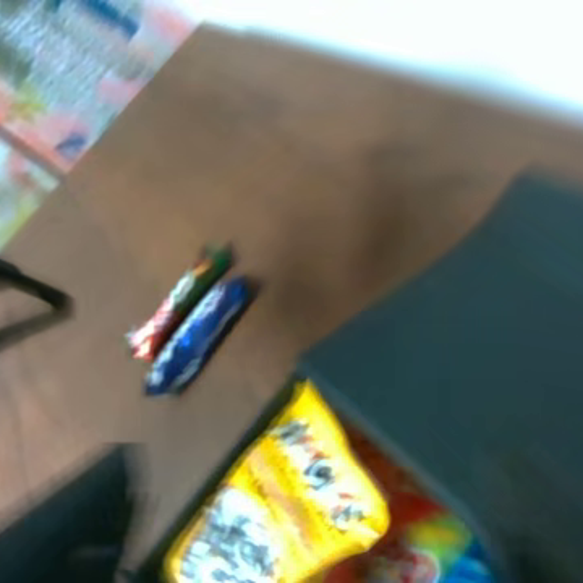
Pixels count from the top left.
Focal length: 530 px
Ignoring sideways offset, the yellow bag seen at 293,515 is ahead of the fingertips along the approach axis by 15 centimeters.
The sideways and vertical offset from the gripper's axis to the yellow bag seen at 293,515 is 1 centimeter left and 17 centimeters down.
